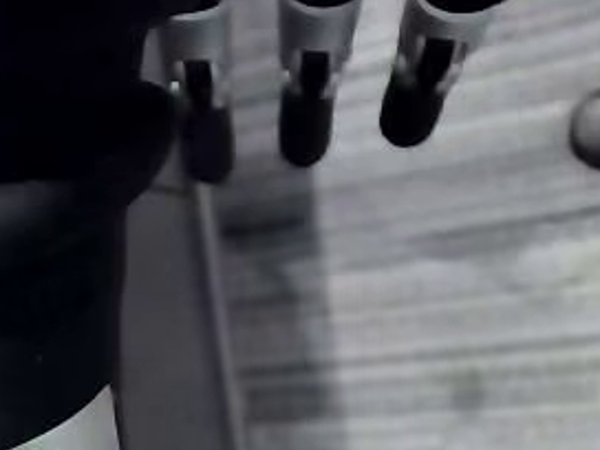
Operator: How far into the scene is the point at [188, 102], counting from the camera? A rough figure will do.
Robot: Approximately 15 centimetres.
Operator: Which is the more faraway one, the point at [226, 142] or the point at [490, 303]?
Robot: The point at [490, 303].
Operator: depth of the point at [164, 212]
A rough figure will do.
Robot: Approximately 35 centimetres.
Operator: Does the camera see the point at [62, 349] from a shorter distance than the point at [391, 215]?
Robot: Yes.
